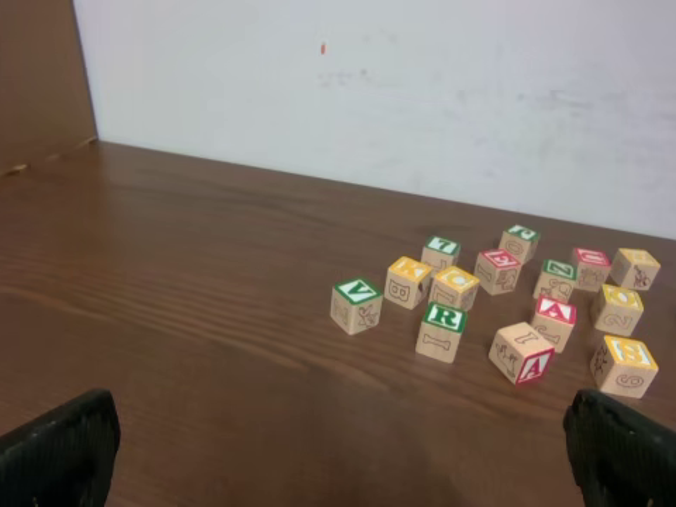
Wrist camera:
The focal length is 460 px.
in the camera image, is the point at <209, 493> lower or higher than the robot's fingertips lower
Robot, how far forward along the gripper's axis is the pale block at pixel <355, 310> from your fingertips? 22.8cm
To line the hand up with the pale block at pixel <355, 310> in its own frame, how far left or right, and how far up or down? right 1.3cm / down 12.3cm
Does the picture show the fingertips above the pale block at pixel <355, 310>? no
